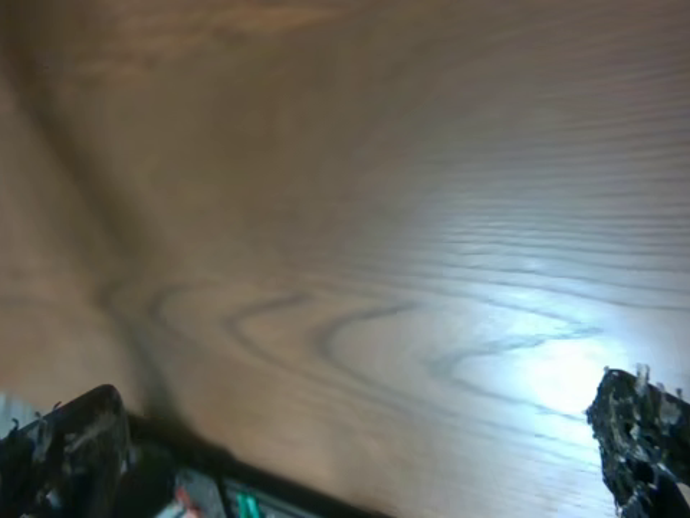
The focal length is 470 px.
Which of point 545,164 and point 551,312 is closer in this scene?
point 545,164

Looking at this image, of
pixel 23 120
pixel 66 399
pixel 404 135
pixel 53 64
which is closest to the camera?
pixel 404 135

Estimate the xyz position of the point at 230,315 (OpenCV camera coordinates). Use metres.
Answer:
(-0.099, 0.049, 0.406)

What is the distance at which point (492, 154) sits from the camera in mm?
244

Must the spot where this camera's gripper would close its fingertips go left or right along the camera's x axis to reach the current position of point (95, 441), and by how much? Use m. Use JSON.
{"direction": "left", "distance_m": 0.046}

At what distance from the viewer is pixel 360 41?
0.26 m

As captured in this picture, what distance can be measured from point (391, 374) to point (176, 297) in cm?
22.5

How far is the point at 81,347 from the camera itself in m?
0.59

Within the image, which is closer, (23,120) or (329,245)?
(329,245)

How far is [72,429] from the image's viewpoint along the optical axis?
79 millimetres

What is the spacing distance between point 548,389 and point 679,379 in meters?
0.07

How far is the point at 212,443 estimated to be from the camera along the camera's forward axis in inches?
19.64

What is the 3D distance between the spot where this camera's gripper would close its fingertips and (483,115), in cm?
19.4

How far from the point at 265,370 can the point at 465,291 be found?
206 mm

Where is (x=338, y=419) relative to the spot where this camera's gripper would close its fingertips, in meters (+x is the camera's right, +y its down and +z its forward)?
(-0.005, 0.095, 0.283)

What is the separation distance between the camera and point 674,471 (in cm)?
7.3

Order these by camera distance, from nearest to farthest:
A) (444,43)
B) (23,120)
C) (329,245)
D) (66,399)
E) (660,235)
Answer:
1. (660,235)
2. (444,43)
3. (329,245)
4. (23,120)
5. (66,399)

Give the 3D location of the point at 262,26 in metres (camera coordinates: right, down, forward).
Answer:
(-0.052, -0.146, 0.291)

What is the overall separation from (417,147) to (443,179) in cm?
2.3

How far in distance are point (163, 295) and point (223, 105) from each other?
208 millimetres

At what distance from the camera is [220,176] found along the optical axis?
1.162ft

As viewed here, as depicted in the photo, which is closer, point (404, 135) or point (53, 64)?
point (404, 135)

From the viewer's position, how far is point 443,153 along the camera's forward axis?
0.844 feet

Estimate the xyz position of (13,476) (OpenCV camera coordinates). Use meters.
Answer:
(-0.047, 0.031, 0.066)

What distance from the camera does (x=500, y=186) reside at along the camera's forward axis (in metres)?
0.25

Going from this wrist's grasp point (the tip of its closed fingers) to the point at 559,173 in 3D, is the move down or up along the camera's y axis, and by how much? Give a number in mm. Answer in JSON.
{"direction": "up", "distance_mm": 77}

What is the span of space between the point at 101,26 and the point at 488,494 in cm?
45.7
